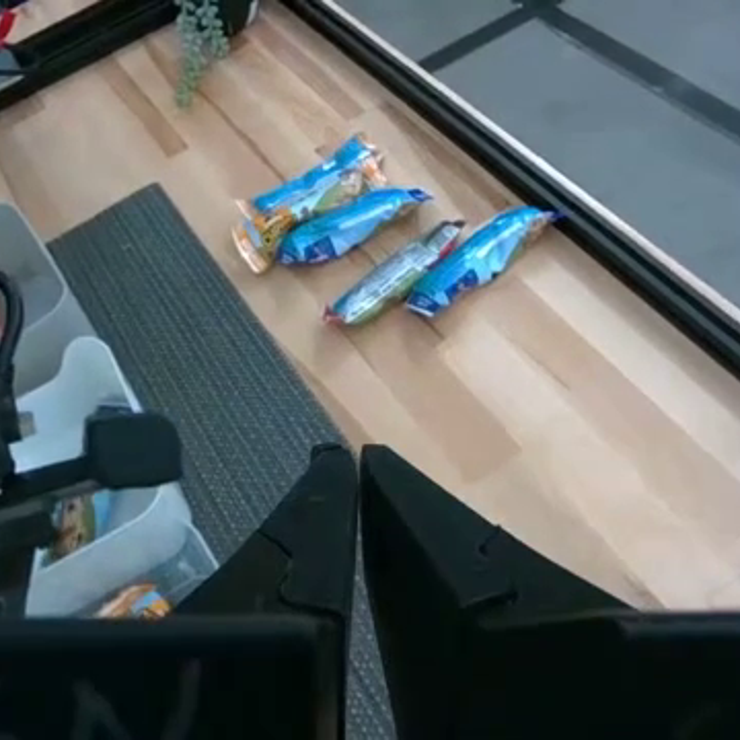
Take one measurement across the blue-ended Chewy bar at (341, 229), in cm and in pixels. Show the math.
Physical size: about 12.9 cm
Endpoints: (278, 260), (423, 190)
Size in the image = sqrt((423 - 278)^2 + (260 - 190)^2) = 161 px
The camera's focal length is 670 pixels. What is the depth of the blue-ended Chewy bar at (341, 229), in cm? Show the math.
Distance from the camera = focal length * physical size / size in the image = 670 * 12.9 / 161 = 53.7 cm
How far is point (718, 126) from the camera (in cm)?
162.5
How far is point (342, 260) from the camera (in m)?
0.534
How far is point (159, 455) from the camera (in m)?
0.278
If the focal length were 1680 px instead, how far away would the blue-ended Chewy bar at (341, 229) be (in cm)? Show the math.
Distance from the camera = focal length * physical size / size in the image = 1680 * 12.9 / 161 = 134.6 cm
